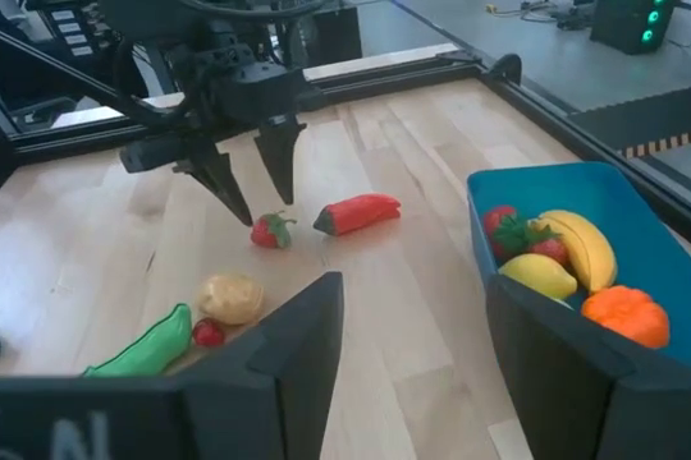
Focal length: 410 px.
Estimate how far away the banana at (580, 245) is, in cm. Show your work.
Actual size: about 3.4 cm
Endpoints: (568, 255), (600, 231)
Size in the image = sqrt((600 - 568)^2 + (255 - 231)^2) = 40 px
Depth = focal length * actual size / size in the image = 410 * 3.4 / 40 = 34.9 cm
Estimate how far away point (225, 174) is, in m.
0.345
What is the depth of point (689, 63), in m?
2.661
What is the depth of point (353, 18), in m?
2.429
